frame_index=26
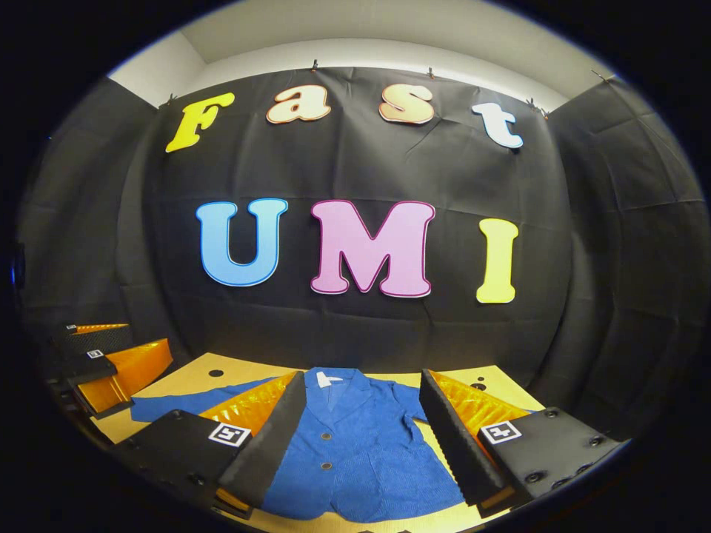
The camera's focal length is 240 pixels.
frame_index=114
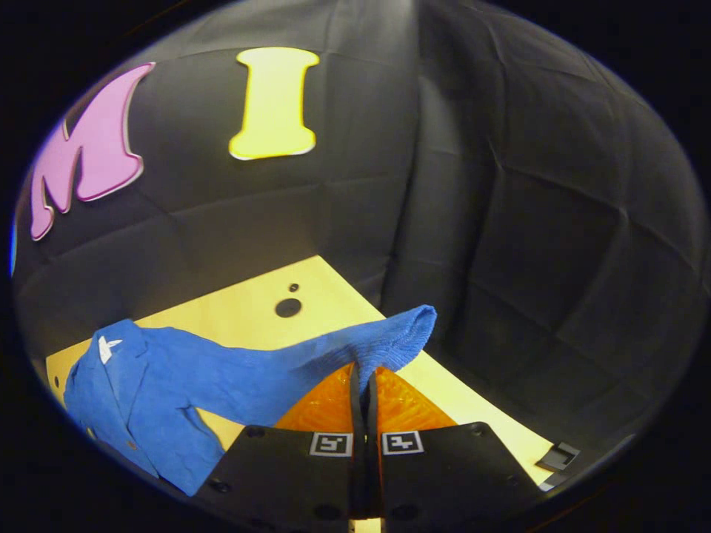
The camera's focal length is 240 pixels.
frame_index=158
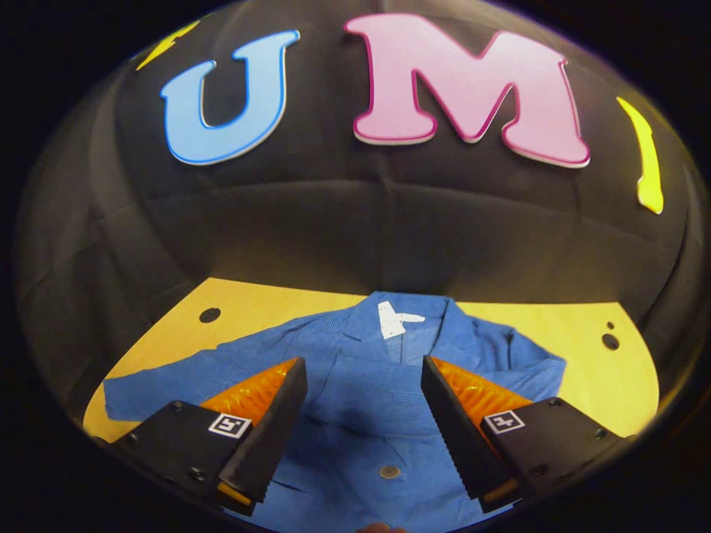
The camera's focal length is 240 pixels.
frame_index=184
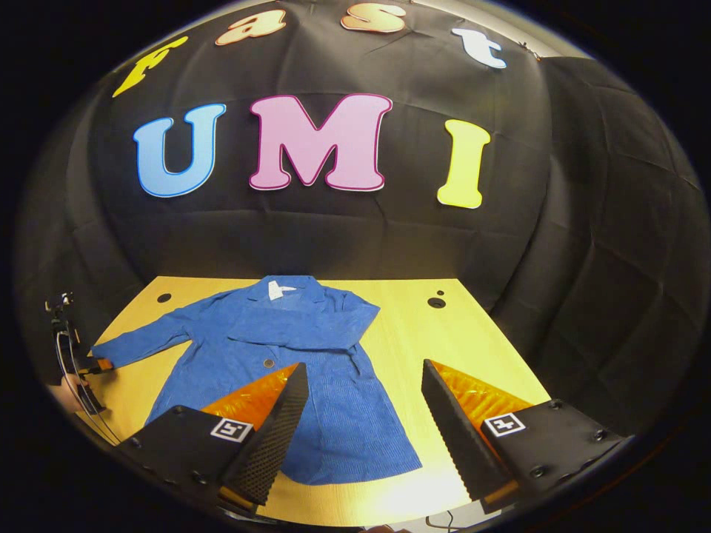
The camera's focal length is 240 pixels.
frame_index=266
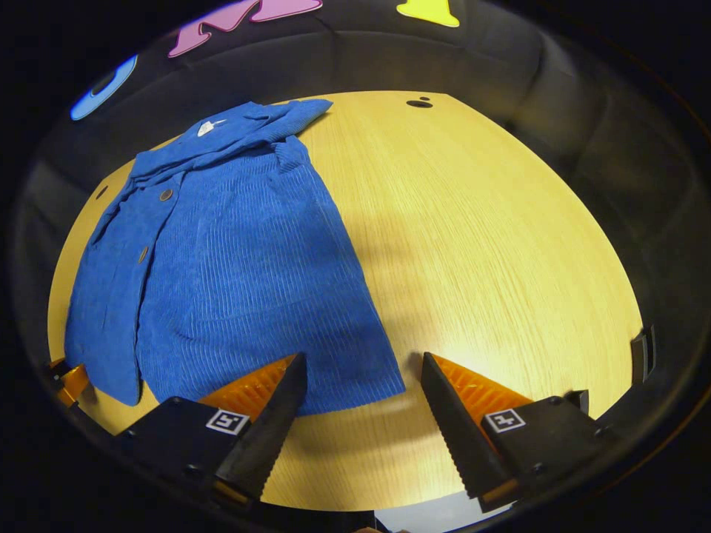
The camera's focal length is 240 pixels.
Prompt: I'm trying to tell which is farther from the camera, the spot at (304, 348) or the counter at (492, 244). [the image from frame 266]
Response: I think the counter at (492, 244).

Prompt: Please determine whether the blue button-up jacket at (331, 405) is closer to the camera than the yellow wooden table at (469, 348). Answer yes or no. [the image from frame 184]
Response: Yes.

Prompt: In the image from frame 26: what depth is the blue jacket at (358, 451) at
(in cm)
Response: 34cm, roughly.

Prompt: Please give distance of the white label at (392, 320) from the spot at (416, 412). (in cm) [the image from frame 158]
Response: Around 19cm, point to point.

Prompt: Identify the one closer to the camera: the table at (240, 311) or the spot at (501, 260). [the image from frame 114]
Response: The table at (240, 311) is nearer the lens.

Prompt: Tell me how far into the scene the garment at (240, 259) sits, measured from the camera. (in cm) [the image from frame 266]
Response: The camera is 17cm from the garment at (240, 259).

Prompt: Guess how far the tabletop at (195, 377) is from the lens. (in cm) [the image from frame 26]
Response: Somewhere near 57cm.

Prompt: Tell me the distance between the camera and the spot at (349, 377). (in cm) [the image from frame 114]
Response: Depth: 12cm.

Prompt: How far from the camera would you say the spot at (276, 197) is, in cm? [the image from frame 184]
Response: It's 59cm away.

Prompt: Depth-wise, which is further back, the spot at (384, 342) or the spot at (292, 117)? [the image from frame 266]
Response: The spot at (292, 117).

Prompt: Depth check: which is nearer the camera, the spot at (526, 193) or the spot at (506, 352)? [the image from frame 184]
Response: The spot at (506, 352), by the look of it.

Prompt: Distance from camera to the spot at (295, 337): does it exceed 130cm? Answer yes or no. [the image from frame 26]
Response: No.

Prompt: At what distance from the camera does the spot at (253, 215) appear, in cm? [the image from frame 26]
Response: 69cm from the camera.

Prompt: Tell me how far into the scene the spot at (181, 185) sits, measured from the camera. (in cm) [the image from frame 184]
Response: Roughly 52cm from the viewpoint.

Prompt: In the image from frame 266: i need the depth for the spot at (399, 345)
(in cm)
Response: 14cm or so.

